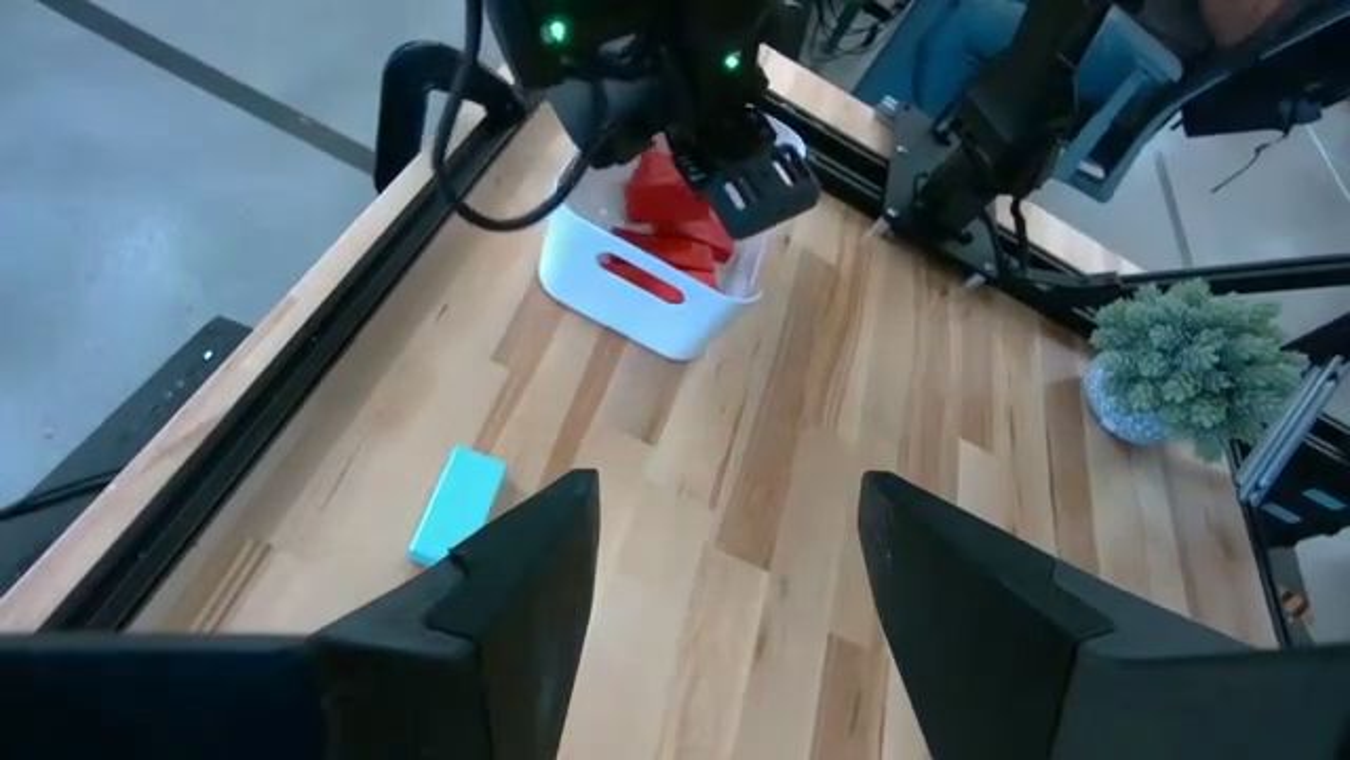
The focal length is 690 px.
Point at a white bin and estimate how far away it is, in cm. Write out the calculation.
Pixel: (671, 328)
Edges: (557, 211), (745, 308)
Span in pixels = √((745 - 557)² + (308 - 211)²) = 212 px
True span ≈ 12.3 cm
Depth = focal length · true span / span in pixels = 690 · 12.3 / 212 = 40.0 cm
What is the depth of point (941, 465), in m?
0.514
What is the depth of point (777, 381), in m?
0.494
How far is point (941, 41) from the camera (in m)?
1.836
